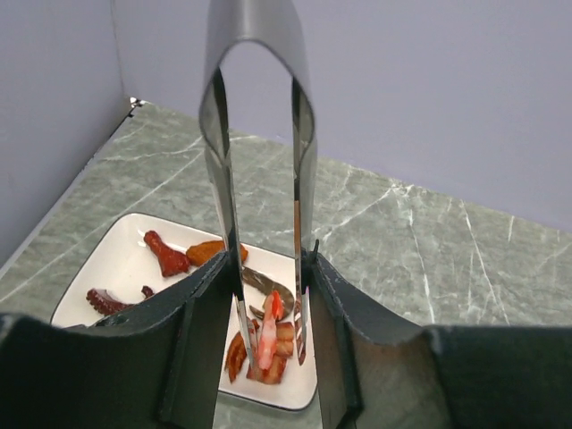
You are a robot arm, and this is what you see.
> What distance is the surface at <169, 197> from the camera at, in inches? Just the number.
17.8
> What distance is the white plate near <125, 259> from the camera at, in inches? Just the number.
14.5
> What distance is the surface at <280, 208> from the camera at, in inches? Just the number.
18.8
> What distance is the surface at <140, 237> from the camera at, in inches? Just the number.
15.1
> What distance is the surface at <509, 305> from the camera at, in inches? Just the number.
18.2
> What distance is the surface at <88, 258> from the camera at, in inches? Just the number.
13.7
